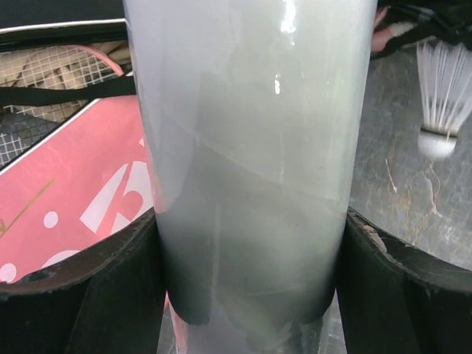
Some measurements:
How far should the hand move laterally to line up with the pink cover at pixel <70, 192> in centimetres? The horizontal offset in the image from the tool tip to the pink cover at pixel <70, 192> is 17.2 cm left.
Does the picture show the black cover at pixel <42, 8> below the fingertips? No.
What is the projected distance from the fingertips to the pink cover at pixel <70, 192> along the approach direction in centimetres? Only counting the approach direction, the pink cover at pixel <70, 192> is forward of the fingertip plane by 10.6 cm.
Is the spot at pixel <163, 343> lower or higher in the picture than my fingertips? The spot at pixel <163, 343> is lower in the picture.
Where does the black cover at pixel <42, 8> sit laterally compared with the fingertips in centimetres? The horizontal offset in the image from the tool tip to the black cover at pixel <42, 8> is 20.1 cm left.
